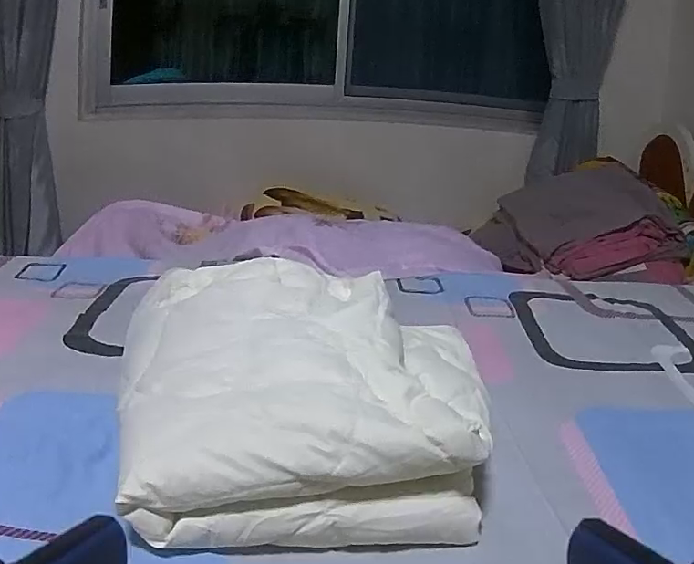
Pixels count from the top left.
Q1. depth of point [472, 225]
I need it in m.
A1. Around 2.335 m.

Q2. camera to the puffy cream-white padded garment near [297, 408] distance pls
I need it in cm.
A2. That's 37.1 cm.

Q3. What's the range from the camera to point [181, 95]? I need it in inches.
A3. I'd estimate 83.0 in.

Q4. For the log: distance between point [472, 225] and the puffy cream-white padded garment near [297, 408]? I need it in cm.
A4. 203.4 cm

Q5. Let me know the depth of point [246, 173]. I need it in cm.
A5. The depth is 218.1 cm.

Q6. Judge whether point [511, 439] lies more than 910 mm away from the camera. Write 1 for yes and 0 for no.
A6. 0

